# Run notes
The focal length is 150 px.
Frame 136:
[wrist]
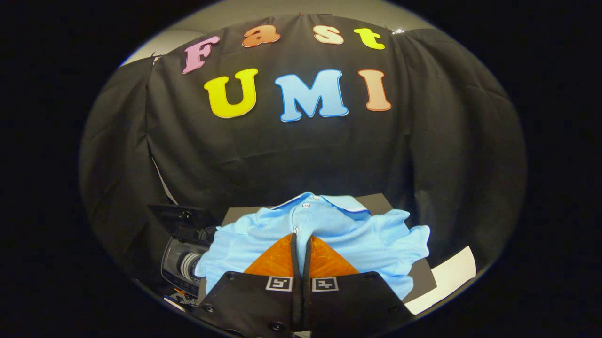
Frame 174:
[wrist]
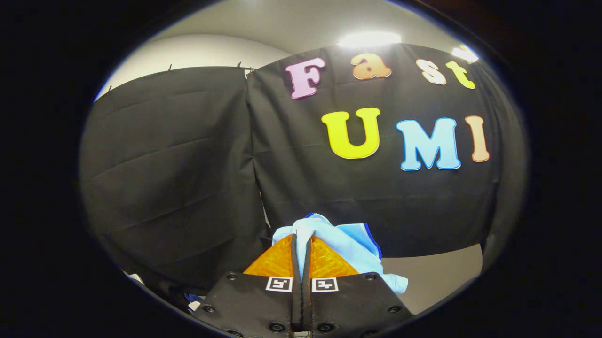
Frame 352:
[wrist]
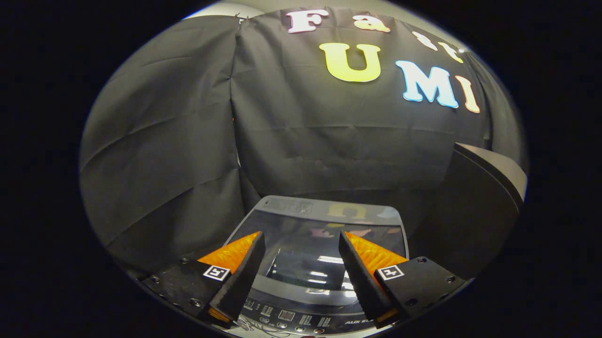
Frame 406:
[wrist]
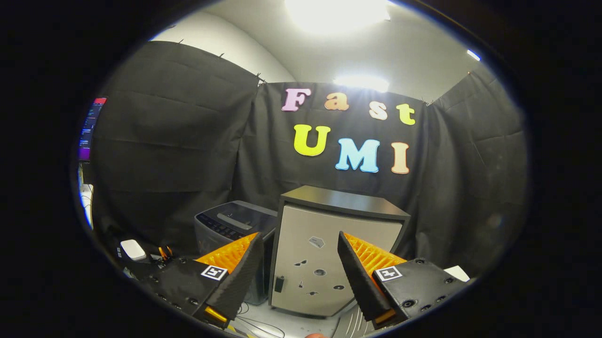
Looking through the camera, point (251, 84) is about one hundred thirty-three centimetres away.
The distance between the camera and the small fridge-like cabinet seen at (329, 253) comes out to forty centimetres.
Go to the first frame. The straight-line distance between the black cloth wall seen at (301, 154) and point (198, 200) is seventy-seven centimetres.
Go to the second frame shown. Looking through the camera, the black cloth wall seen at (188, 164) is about sixty-six centimetres away.
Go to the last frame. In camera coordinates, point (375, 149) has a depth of one hundred twenty centimetres.
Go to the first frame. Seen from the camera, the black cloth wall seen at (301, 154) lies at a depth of eighty-seven centimetres.
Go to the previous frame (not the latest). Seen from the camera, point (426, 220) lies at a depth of eighty-two centimetres.
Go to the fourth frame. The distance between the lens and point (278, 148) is one hundred thirty-three centimetres.
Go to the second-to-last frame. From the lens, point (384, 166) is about seventy-five centimetres away.
